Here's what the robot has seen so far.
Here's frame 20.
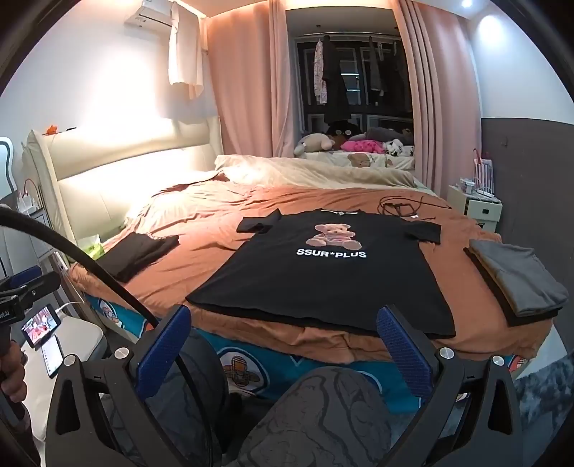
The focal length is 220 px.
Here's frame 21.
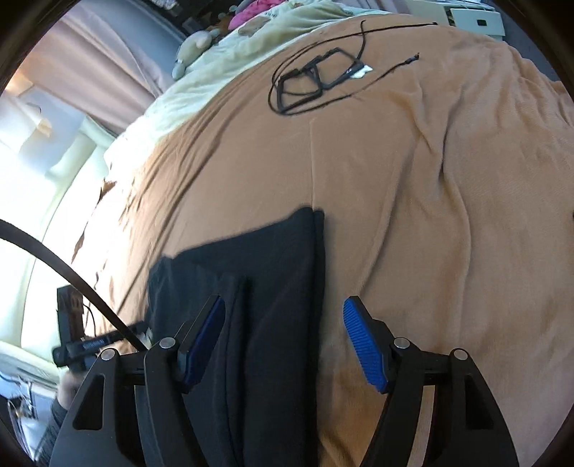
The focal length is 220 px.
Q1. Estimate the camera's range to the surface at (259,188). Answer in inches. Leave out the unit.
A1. 11.3

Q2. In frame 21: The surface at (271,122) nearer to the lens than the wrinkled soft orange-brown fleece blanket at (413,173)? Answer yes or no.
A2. No.

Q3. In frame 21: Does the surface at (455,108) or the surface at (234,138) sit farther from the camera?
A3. surface at (234,138)

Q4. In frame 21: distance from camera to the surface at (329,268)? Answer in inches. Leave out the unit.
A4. 7.4

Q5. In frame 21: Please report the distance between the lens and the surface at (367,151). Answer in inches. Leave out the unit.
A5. 8.6

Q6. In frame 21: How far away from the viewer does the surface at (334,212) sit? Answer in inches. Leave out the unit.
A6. 8.3

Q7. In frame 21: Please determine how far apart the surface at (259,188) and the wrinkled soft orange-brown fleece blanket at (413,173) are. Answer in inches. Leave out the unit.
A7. 7.3

